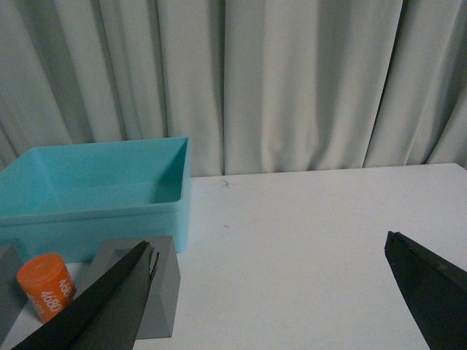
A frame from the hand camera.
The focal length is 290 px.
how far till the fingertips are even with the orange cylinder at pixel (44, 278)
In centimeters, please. 15 centimeters
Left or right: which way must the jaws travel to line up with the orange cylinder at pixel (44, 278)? Left
